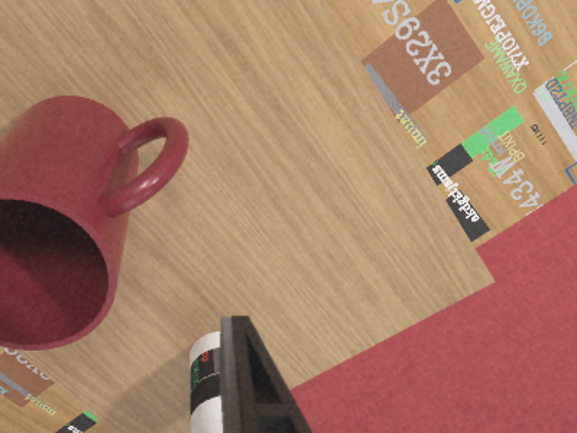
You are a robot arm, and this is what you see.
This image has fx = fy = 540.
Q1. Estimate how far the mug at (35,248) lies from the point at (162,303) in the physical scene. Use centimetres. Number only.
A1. 10.4

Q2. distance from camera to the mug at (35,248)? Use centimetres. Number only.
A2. 25.5

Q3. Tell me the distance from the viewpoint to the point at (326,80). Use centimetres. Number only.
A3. 28.7

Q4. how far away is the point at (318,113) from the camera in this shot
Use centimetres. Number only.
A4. 29.6

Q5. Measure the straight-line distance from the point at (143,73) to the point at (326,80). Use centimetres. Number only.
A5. 9.4

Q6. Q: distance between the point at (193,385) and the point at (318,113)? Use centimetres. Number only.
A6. 17.9

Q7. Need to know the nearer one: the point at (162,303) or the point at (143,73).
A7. point at (143,73)

